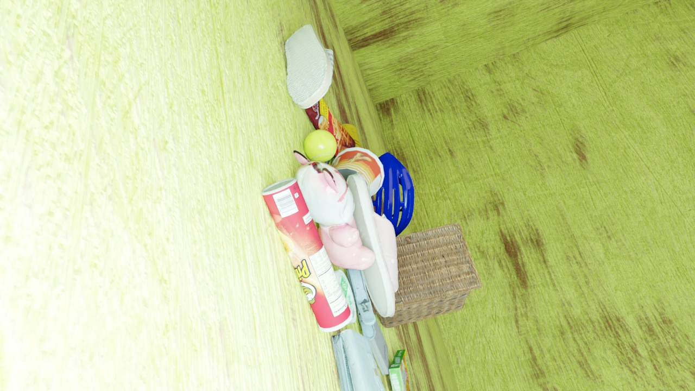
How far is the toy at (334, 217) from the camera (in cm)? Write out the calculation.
Edges: (297, 151), (346, 268)
Actual size parallel to the image plane ≈ 21.6 cm
Size in pixels = √((346 − 297)² + (268 − 151)²) = 127 px
Focal length ≈ 500 px
Distance = focal length × actual size ÷ size in pixels = 500 × 21.6 ÷ 127 = 85.0 cm
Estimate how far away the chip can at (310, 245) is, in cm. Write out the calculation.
Edges: (276, 182), (339, 328)
Actual size parallel to the image plane ≈ 22.0 cm
Size in pixels = √((339 − 276)² + (328 − 182)²) = 159 px
Distance = focal length × actual size ÷ size in pixels = 500 × 22.0 ÷ 159 = 69.2 cm
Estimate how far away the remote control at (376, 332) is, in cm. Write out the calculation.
Edges: (360, 303), (388, 374)
Actual size parallel to the image plane ≈ 15.3 cm
Size in pixels = √((388 − 360)² + (374 − 303)²) = 76 px
Distance = focal length × actual size ÷ size in pixels = 500 × 15.3 ÷ 76 = 100.7 cm
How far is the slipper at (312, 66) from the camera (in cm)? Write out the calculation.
Edges: (306, 24), (311, 106)
Actual size parallel to the image plane ≈ 17.5 cm
Size in pixels = √((311 − 306)² + (106 − 24)²) = 82 px
Distance = focal length × actual size ÷ size in pixels = 500 × 17.5 ÷ 82 = 106.7 cm
